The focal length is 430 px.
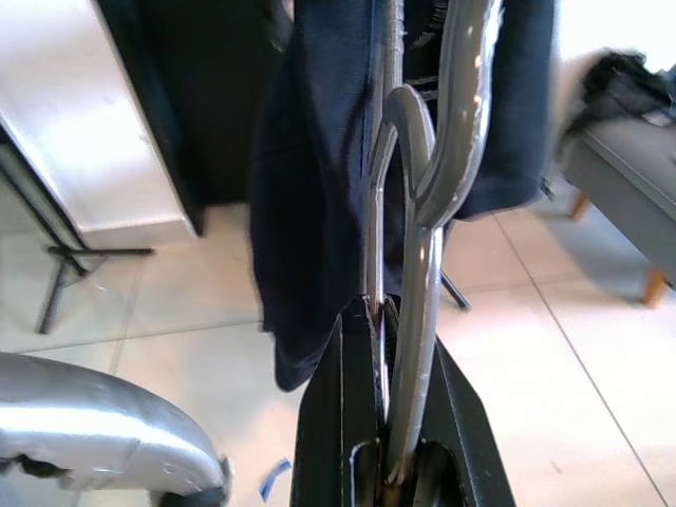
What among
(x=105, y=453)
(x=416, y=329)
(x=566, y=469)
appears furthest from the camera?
(x=566, y=469)

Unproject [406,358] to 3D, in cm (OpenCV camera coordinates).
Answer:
(1.0, 1.7, 6.5)

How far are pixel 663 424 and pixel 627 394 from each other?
7.6 centimetres

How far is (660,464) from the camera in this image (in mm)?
827

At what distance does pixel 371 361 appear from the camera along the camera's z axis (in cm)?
7.6

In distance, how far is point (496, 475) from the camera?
6.1 centimetres

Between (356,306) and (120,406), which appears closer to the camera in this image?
(356,306)

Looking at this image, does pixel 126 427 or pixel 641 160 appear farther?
pixel 641 160

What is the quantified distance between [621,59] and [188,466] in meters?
1.232

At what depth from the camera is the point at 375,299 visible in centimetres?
9.8

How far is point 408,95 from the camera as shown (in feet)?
0.225

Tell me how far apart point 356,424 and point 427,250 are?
29mm

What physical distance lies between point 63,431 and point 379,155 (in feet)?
1.030

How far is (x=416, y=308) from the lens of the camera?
62 millimetres

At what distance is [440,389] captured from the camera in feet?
0.232

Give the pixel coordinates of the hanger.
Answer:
(429, 210)

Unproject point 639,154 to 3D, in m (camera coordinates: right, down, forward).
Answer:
(0.665, -0.207, 0.929)

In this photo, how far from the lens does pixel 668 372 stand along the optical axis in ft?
3.082
